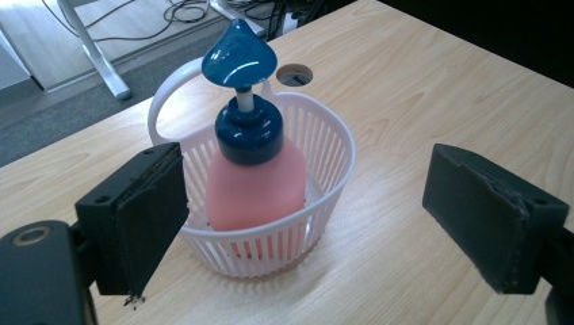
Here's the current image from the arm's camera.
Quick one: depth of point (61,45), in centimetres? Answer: 154.7 cm
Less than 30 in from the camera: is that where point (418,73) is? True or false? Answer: True
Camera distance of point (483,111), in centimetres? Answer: 34.5 cm
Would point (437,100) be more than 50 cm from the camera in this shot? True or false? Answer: False
